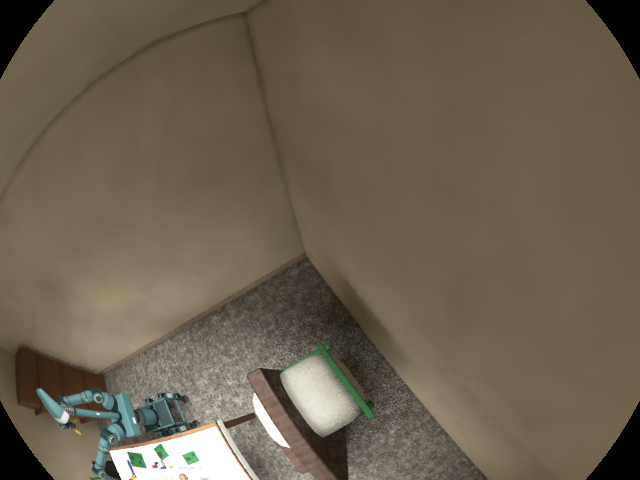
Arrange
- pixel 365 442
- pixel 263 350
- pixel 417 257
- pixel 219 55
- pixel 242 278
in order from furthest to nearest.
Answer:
1. pixel 242 278
2. pixel 263 350
3. pixel 365 442
4. pixel 219 55
5. pixel 417 257

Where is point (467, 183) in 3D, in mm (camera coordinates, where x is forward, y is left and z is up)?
(383, -321, 123)

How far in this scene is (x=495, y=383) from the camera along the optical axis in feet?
1.664

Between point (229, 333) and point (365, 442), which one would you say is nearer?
point (365, 442)

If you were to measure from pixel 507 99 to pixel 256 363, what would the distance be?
2475mm

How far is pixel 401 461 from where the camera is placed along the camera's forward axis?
1160 millimetres

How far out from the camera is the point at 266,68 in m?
0.864

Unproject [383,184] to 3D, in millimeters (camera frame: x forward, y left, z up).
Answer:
(661, -205, 179)

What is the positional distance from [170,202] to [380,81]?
4.597 feet

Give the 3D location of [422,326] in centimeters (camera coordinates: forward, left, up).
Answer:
(88.4, -48.4, -40.9)

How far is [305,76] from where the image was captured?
0.658m

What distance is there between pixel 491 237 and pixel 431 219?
0.618ft

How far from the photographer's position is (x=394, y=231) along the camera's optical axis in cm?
74.4

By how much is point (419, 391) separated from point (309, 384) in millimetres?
1081

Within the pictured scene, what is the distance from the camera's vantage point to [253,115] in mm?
1151

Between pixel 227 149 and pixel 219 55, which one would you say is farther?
pixel 227 149

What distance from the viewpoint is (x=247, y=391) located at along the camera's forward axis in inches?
68.25

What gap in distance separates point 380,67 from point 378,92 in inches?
2.81

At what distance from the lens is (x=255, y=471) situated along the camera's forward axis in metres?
1.180

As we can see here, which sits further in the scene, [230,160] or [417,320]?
[230,160]

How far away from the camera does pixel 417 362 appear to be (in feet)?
3.762

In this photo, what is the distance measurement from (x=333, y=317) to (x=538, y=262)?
2042 mm

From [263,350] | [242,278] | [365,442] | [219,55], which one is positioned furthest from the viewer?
[242,278]
